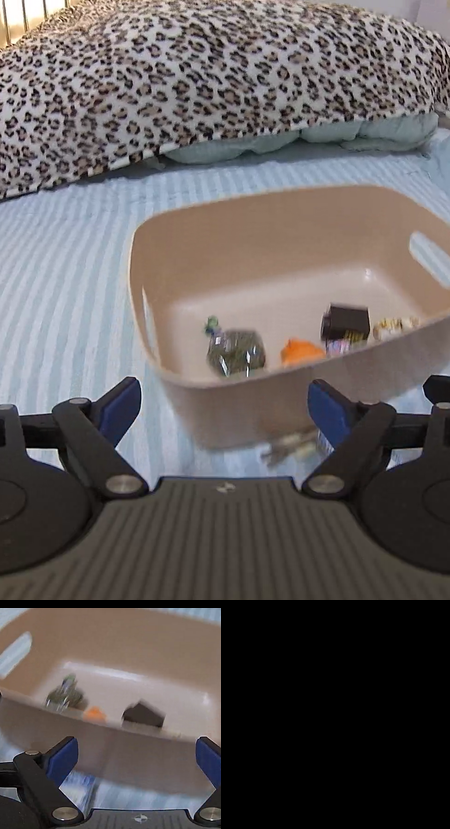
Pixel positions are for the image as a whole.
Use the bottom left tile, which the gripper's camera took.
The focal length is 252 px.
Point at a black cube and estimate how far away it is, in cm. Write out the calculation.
Location: (144, 715)
Endpoints: (125, 709), (164, 717)
Apparent span = √((164 − 125)² + (717 − 709)²) = 40 px
Real span ≈ 4.7 cm
Depth = focal length × real span / apparent span = 252 × 4.7 / 40 = 29.6 cm
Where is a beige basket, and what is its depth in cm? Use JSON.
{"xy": [209, 636], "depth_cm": 32.0}
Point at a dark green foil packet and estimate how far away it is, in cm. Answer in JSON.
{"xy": [65, 696], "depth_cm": 31.4}
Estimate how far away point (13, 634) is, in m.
0.284
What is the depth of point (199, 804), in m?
0.236
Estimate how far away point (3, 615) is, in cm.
48.6
